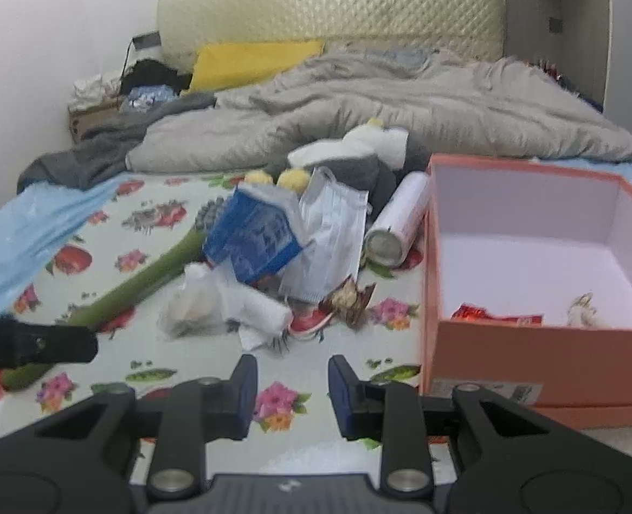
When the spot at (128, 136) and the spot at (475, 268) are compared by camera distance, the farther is the spot at (128, 136).
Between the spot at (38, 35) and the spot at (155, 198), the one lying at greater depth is the spot at (38, 35).
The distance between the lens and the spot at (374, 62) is 1097mm.
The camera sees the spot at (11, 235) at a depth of 689mm.
